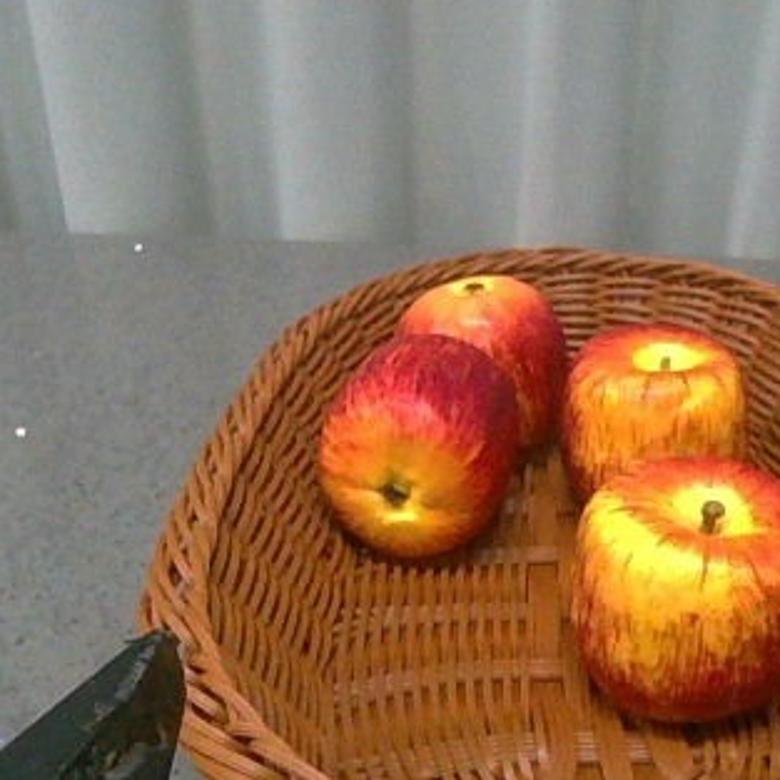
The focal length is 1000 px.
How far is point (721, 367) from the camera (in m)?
0.342
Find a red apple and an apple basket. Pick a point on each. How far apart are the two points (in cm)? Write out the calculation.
Red apple: at (651, 387), depth ≈ 33.3 cm
Apple basket: at (397, 716), depth ≈ 28.0 cm
Difference in the image plane ≈ 12.4 cm
Depth difference = 33.3 - 28.0 = 5.3 cm
Distance = √(difference in the image plane² + depth difference²) = √(12.4² + 5.3²) = 13.5 cm
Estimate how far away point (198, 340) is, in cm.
53.1
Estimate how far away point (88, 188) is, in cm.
66.8
